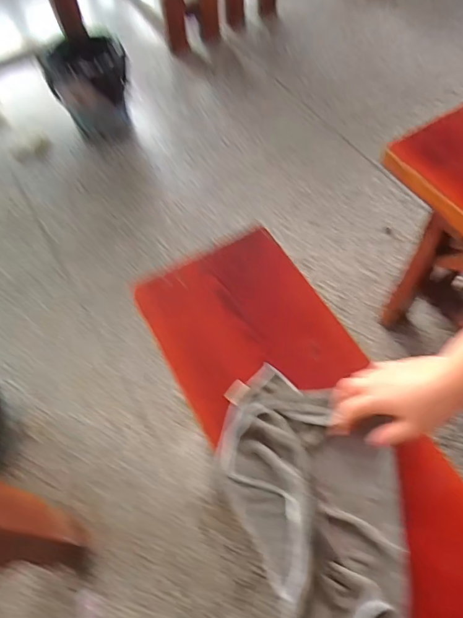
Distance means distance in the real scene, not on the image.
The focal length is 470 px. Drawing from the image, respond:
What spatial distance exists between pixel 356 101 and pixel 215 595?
1.38 m

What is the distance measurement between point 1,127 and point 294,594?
55.23 inches

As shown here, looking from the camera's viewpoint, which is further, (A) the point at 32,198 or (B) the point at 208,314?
(A) the point at 32,198

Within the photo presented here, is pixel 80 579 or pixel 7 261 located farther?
pixel 7 261

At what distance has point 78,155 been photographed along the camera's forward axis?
134.2cm

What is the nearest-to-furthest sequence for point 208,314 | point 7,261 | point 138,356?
1. point 208,314
2. point 138,356
3. point 7,261

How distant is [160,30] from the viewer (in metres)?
1.65

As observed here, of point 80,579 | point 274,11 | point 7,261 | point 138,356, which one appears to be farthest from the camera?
point 274,11

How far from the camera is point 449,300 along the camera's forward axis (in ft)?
3.23

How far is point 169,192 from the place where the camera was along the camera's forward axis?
1.31 meters

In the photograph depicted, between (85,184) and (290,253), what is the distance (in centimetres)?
60.7

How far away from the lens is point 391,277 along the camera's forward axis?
1.16 meters

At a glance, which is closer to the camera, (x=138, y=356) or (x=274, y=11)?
(x=138, y=356)

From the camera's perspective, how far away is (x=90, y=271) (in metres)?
1.21

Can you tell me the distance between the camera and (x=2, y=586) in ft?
2.75

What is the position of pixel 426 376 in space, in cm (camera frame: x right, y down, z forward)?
(17.0, 5.9, 40.7)

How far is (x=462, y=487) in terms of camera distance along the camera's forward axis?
19.39 inches

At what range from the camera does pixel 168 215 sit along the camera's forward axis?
1.27 meters

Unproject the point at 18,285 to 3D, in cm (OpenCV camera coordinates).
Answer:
(-53.6, -6.0, 117.7)

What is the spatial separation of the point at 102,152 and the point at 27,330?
0.57 meters

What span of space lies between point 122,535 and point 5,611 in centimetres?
22.7

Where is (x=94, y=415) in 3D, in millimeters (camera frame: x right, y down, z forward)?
(-299, 231, 1016)

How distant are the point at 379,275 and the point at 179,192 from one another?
58.6cm
